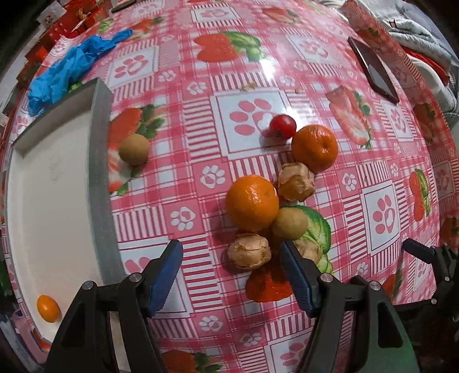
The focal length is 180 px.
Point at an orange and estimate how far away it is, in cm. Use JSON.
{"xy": [252, 200], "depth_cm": 10.9}
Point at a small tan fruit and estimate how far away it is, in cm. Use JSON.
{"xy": [134, 148], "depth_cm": 12.0}
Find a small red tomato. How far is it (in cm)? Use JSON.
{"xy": [283, 124], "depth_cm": 13.1}
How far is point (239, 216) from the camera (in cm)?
11.3
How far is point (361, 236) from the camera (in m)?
0.142
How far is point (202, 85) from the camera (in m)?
0.152
